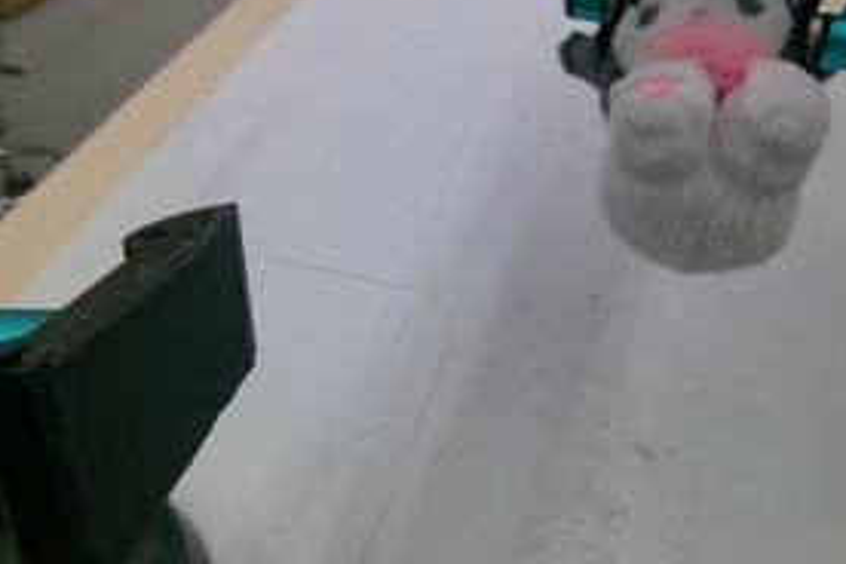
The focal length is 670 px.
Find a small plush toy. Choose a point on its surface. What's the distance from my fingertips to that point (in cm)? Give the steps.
Where the fingertips would meet: pixel (556, 240), depth ≈ 11.4 cm
Small plush toy: pixel (718, 111), depth ≈ 14.5 cm
Forward = object depth − fingertip depth = 14.5 − 11.4 = 3.1 cm
Right of the fingertips ≈ 3.8 cm
Down from the fingertips ≈ -2.6 cm
Straight-line distance = √(forward² + right² + down²) = √(3.1² + 3.8² + (-2.6)²) = 5.6 cm
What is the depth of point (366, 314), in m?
0.344
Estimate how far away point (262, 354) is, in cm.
33.0
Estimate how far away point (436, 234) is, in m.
0.381
